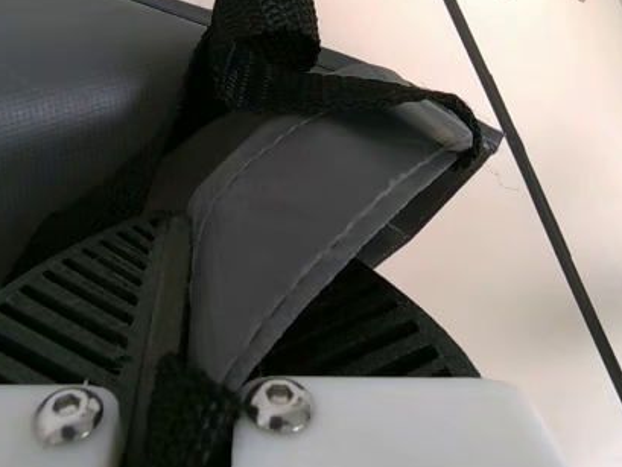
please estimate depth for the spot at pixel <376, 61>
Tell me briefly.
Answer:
From where the picture was taken, the spot at pixel <376, 61> is about 48.0 cm away.
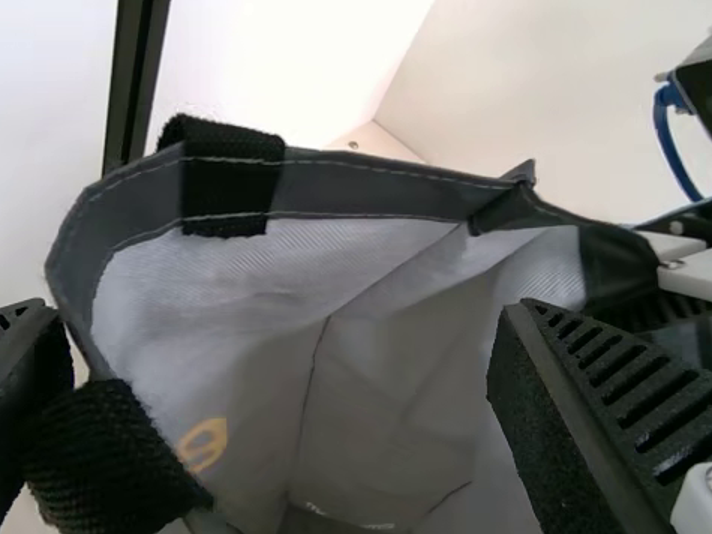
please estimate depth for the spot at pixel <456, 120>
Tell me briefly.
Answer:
From where the picture was taken, the spot at pixel <456, 120> is about 82.0 cm away.
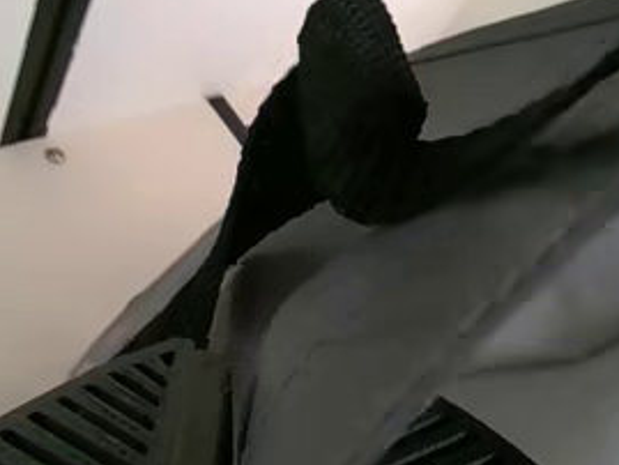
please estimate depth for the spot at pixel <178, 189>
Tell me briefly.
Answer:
From where the picture was taken, the spot at pixel <178, 189> is about 70.8 cm away.
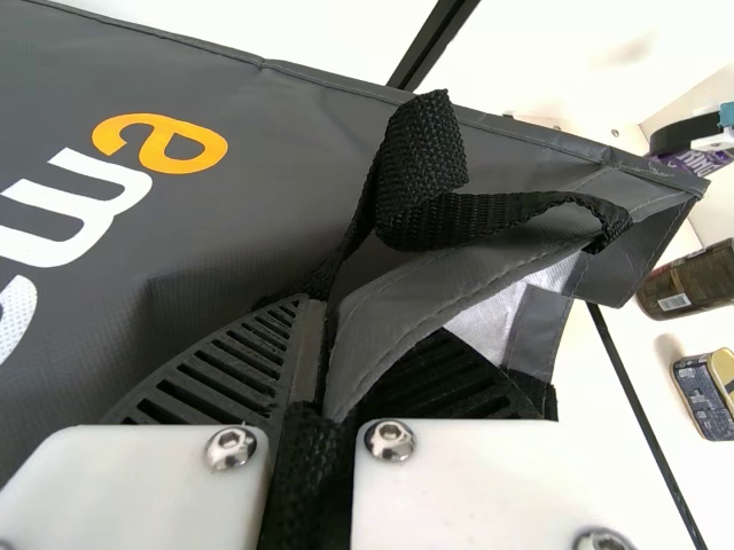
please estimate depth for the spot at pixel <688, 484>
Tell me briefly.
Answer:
From where the picture was taken, the spot at pixel <688, 484> is about 46.4 cm away.
